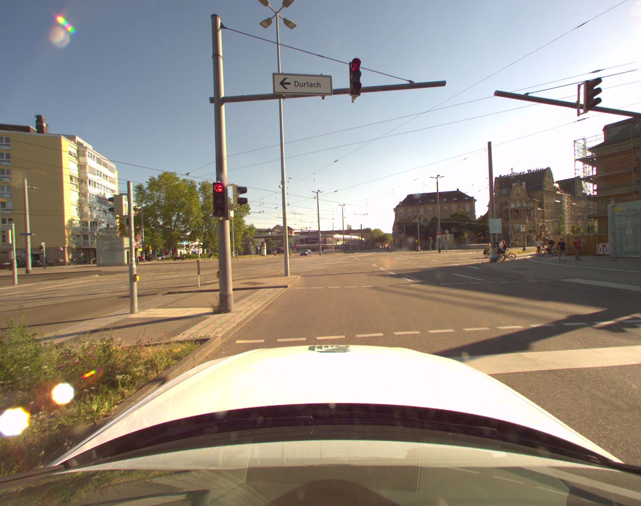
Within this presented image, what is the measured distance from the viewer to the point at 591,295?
781 cm

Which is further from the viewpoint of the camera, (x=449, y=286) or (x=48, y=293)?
(x=48, y=293)

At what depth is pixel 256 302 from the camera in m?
7.52

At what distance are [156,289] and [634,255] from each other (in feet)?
102

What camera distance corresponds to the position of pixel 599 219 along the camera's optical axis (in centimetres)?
2592

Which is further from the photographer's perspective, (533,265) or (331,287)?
(533,265)

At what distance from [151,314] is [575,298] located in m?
11.9

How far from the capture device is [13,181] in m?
44.0

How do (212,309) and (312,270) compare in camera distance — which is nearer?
(212,309)

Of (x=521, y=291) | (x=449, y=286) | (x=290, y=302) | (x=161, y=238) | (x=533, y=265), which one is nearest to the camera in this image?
(x=290, y=302)

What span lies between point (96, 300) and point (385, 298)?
32.6 feet

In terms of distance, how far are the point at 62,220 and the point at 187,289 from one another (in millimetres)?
54181

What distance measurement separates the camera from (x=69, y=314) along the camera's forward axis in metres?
7.18

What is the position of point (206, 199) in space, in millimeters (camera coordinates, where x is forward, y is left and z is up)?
(67455, 29764, 14066)

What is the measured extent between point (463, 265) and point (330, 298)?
16.3 metres

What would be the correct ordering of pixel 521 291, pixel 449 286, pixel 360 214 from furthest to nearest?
pixel 360 214
pixel 449 286
pixel 521 291

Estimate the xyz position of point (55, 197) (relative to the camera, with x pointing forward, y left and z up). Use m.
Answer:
(45.67, 46.45, 9.60)

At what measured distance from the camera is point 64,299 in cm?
950

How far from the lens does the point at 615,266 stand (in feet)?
45.4

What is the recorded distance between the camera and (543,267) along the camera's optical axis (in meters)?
15.9

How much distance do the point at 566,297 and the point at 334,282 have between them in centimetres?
792

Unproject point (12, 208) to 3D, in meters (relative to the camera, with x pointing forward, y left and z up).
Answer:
(44.03, 51.86, 7.49)

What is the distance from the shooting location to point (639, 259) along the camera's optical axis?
16.9m
